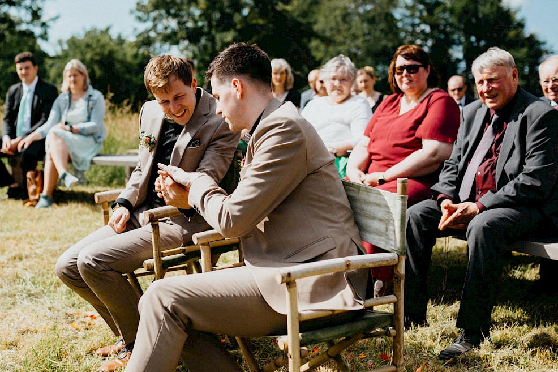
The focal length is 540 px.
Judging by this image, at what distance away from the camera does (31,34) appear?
30564mm

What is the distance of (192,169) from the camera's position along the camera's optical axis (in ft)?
11.1

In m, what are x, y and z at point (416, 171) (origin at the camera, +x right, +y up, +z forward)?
(1.02, 0.11, 4.04)

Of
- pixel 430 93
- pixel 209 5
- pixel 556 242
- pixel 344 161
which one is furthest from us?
pixel 209 5

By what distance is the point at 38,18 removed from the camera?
99.3 ft

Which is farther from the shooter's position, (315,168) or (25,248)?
(25,248)

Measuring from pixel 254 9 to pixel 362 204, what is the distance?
36.0 metres

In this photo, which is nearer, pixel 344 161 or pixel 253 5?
pixel 344 161

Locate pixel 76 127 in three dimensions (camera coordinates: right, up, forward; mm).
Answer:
(-2916, 840, 7813)

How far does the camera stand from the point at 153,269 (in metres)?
3.25

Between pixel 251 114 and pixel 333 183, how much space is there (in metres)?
0.47

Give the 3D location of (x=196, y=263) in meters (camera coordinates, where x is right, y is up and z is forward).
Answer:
(-0.56, -0.52, 3.67)

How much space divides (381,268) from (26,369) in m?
2.49

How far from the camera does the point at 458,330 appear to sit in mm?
3533

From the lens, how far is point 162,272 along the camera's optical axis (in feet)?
10.3

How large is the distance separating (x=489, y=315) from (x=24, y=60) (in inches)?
298

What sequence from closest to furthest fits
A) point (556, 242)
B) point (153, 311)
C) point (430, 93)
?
1. point (153, 311)
2. point (556, 242)
3. point (430, 93)

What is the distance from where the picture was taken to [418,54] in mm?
4204

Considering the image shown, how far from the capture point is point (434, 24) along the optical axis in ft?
132

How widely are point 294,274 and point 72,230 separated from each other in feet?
15.4

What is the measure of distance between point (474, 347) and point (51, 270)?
3.54m

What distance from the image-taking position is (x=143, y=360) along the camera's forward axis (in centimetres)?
213
